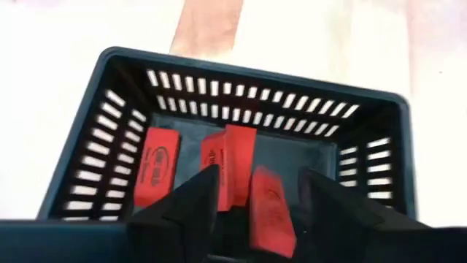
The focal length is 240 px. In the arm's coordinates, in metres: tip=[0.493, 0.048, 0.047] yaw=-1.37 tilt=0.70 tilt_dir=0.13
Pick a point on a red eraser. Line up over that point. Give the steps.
Red eraser: at (156, 174)
Spot straight below the gripper: (249, 185)
Offset right in the picture ≈ -0.058 m
Offset up in the picture ≈ 0.007 m
Picture right, in the arm's axes = (cos(yaw), sin(yaw)) = (cos(-1.37), sin(-1.37)) = (0.199, -0.980)
Picture up, in the arm's axes = (-sin(yaw), cos(yaw)) = (0.980, 0.199)
Move = offset right × picture right + offset up × picture up = -0.058 × (0.199, -0.980) + 0.007 × (0.980, 0.199) = (-0.005, 0.058) m
Goal = tip + move = (0.493, 0.048) + (-0.005, 0.058) = (0.488, 0.106) m
Length of the move = √((-0.005)² + 0.058²) = 0.058 m
Lined up already (within 0.02 m)? 0.058 ≥ 0.02, so no
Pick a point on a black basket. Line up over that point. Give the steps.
Black basket: at (333, 127)
Spot straight below the gripper: (249, 185)
Offset right in the picture ≈ 0.053 m
Offset up in the picture ≈ 0.035 m
Picture right, in the arm's axes = (cos(yaw), sin(yaw)) = (cos(-1.37), sin(-1.37)) = (0.199, -0.980)
Picture up, in the arm's axes = (-sin(yaw), cos(yaw)) = (0.980, 0.199)
Move = offset right × picture right + offset up × picture up = 0.053 × (0.199, -0.980) + 0.035 × (0.980, 0.199) = (0.045, -0.045) m
Goal = tip + move = (0.493, 0.048) + (0.045, -0.045) = (0.538, 0.003) m
Length of the move = √(0.045² + (-0.045)²) = 0.064 m
Lined up already (within 0.02 m)? 0.064 ≥ 0.02, so no
